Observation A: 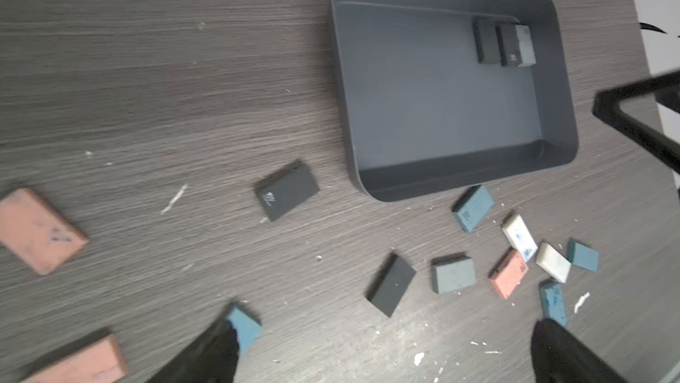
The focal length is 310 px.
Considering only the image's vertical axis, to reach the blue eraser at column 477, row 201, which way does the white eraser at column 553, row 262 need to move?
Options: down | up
up
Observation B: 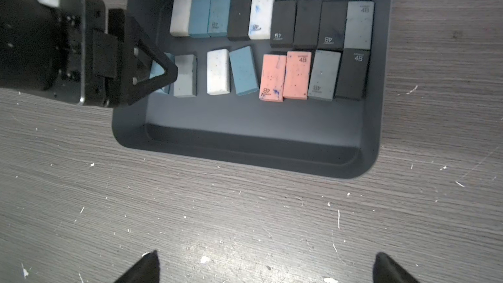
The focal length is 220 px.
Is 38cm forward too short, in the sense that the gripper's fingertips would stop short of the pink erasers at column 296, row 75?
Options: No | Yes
No
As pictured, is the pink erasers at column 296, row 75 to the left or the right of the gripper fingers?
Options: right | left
right
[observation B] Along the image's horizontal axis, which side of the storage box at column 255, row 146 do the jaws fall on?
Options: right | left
right
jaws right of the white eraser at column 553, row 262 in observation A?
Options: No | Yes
No
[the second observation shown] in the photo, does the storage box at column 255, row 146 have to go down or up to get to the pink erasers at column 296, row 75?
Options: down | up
up
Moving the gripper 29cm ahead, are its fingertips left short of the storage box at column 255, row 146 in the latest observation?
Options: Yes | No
No
